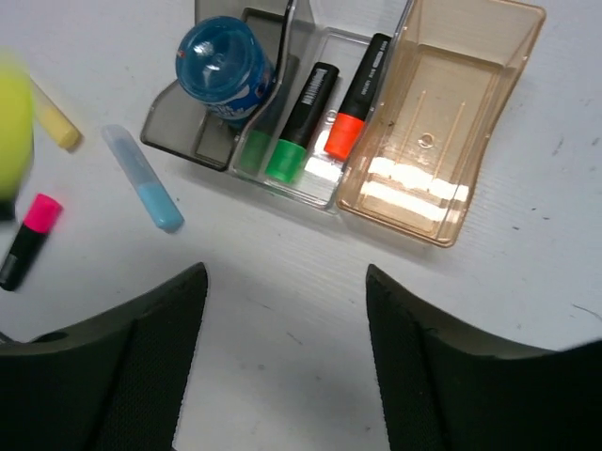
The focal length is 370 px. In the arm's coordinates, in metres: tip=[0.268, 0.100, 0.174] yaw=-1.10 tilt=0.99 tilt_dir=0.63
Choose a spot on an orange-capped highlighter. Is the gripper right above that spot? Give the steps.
Orange-capped highlighter: at (354, 110)
Going straight down, the gripper lands at: (338, 268)
Gap right in the image ≈ 0.015 m
Gap up in the image ≈ 0.125 m
Image right, in the arm's axes = (cos(yaw), sin(yaw)) = (cos(-1.10), sin(-1.10)) = (0.454, -0.891)
Image up, in the arm's axes = (-sin(yaw), cos(yaw)) = (0.891, 0.454)
Move = gap right * image right + gap up * image up = 0.015 * (0.454, -0.891) + 0.125 * (0.891, 0.454) = (0.118, 0.043) m
Target = tip + move = (0.268, 0.100) + (0.118, 0.043) = (0.386, 0.143) m
Length of the move = sqrt(0.118^2 + 0.043^2) = 0.126 m
Lined up (within 0.02 m)? 0.126 >= 0.02, so no
